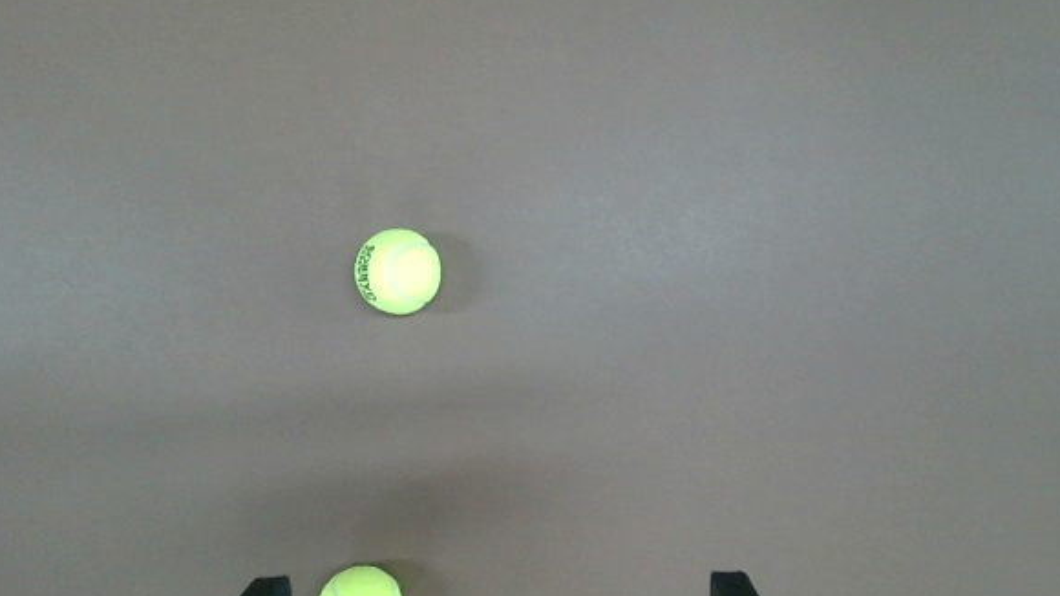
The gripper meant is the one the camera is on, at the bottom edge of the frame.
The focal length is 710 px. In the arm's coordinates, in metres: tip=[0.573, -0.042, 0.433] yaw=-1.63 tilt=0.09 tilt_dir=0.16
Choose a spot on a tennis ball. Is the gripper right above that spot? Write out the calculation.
Tennis ball: at (395, 269)
Spot straight below the gripper: (541, 383)
Error right in the picture ≈ -0.108 m
Error up in the picture ≈ 0.094 m
Picture right, in the arm's axes = (cos(yaw), sin(yaw)) = (cos(-1.63), sin(-1.63)) = (-0.059, -0.998)
Picture up, in the arm's axes = (-sin(yaw), cos(yaw)) = (0.998, -0.059)
Move = error right × picture right + error up × picture up = -0.108 × (-0.059, -0.998) + 0.094 × (0.998, -0.059) = (0.100, 0.102) m
New position = tip + move = (0.573, -0.042) + (0.100, 0.102) = (0.673, 0.060) m
Length of the move = √(0.100² + 0.102²) = 0.143 m
Lined up (within 0.02 m)? 0.143 ≥ 0.02, so no
